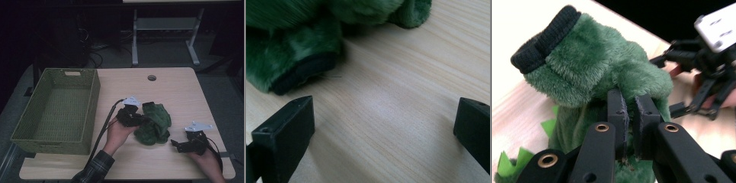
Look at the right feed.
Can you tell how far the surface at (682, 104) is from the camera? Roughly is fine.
It's roughly 22cm from the lens.

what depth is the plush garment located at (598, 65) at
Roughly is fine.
Its depth is about 11cm.

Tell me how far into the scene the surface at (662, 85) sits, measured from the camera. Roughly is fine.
Somewhere near 11cm.

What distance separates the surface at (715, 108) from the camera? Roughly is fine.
It's roughly 21cm from the lens.

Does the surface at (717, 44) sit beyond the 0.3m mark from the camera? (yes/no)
No.

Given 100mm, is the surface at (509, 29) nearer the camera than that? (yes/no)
No.

